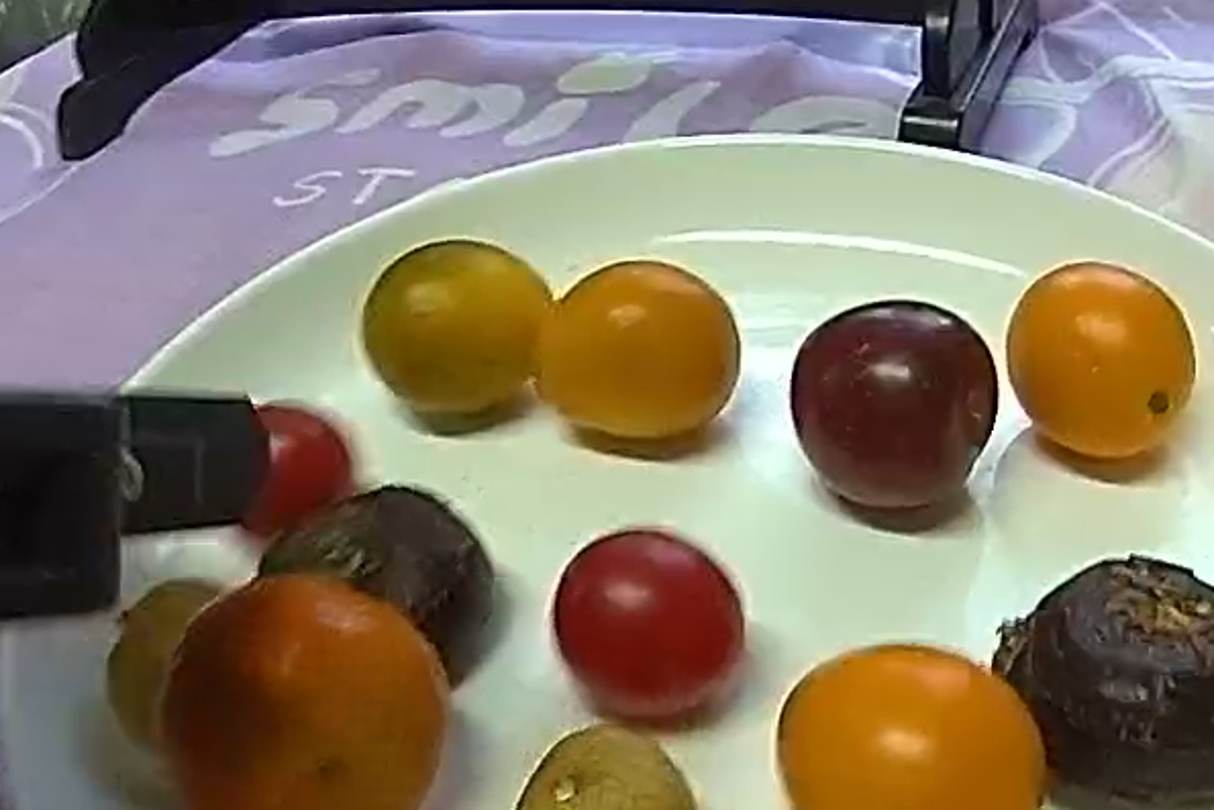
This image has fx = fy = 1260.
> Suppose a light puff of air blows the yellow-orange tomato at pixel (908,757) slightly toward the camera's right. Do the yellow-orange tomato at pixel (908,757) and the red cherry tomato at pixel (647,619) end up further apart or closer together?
further apart
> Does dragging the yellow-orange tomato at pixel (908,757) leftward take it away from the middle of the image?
no
